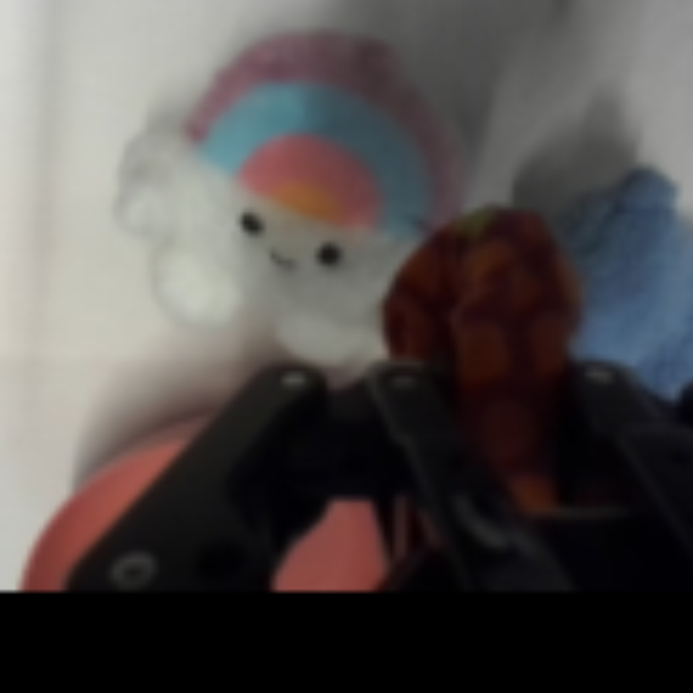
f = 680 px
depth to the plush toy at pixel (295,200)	24 cm
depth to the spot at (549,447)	13 cm
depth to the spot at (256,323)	32 cm
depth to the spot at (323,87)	22 cm
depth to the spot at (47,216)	30 cm
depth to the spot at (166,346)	32 cm
